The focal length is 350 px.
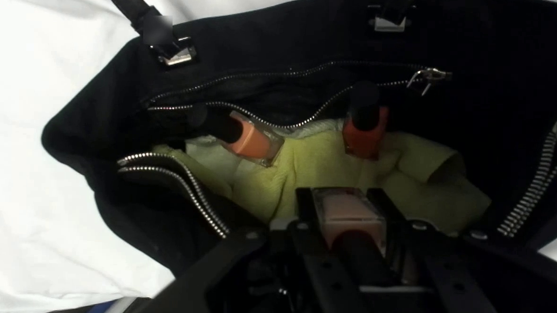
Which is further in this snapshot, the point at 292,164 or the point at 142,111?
the point at 292,164

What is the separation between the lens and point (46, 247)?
410 mm

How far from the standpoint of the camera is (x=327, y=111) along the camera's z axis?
0.835 feet

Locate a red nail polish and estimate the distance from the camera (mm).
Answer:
(364, 136), 231 mm

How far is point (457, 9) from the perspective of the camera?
0.607 feet

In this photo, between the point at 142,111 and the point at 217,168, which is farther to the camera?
the point at 217,168

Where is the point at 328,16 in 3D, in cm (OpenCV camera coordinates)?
(3.0, -8.4, 21.0)

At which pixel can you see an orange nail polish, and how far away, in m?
(252, 142), 0.247 m

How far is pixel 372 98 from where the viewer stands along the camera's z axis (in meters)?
0.201

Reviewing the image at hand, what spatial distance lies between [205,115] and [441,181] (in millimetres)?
171

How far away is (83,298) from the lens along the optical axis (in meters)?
0.448

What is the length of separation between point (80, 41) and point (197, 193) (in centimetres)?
21.0

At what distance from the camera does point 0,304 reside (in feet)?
1.525

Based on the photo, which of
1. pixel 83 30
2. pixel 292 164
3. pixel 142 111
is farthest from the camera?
pixel 83 30

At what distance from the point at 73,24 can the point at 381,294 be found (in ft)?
1.059

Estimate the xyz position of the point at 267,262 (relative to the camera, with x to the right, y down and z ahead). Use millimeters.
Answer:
(-4, 36, 117)

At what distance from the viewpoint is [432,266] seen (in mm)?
96

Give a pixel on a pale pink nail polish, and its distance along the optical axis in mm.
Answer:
(350, 212), 143 mm

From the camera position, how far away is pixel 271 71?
0.232 meters

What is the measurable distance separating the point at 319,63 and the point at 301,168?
0.259 feet
